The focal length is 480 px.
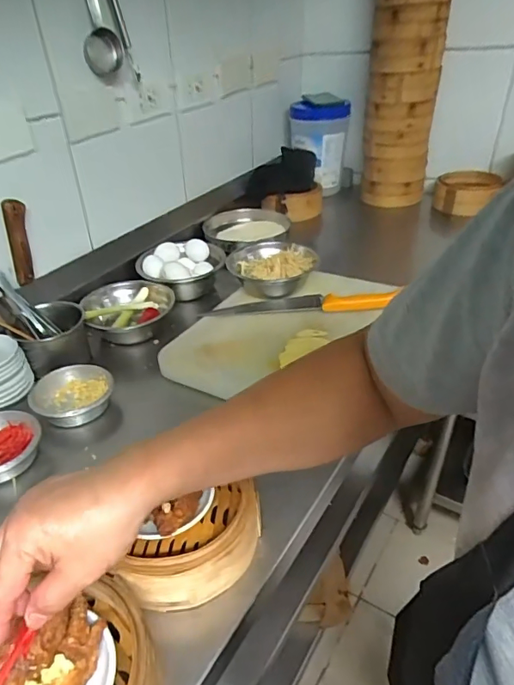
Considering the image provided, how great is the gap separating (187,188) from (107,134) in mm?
371

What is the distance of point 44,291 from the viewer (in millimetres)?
855

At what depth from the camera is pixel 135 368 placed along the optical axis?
79.6 centimetres

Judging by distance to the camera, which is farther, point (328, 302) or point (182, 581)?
point (328, 302)

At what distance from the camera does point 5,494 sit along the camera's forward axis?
1.900 feet

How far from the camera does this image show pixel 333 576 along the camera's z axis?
3.636 feet

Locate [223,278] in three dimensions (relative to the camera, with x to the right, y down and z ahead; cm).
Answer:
(-7.6, -14.1, 108.9)

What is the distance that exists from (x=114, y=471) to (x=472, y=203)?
1.238m

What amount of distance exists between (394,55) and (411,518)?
1.292m

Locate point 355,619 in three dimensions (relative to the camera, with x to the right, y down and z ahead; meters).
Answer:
(0.259, 0.731, 1.242)

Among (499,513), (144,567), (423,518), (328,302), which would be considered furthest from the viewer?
(423,518)

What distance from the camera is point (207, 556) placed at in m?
0.422

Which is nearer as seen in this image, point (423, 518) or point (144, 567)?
point (144, 567)

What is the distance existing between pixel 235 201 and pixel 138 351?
0.614 m

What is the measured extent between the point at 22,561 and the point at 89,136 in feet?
2.635

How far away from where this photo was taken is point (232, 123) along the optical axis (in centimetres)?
127.7

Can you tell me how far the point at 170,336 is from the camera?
86.4 centimetres

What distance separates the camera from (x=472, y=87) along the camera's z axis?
4.441ft

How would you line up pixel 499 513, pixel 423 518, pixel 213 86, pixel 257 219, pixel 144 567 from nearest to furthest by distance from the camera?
pixel 499 513 → pixel 144 567 → pixel 213 86 → pixel 257 219 → pixel 423 518

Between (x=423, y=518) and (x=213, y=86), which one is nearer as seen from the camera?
(x=213, y=86)

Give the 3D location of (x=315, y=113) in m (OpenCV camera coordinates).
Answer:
(0.149, -0.599, 1.340)

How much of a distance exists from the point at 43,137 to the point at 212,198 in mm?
521

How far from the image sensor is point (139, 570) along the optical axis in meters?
0.410
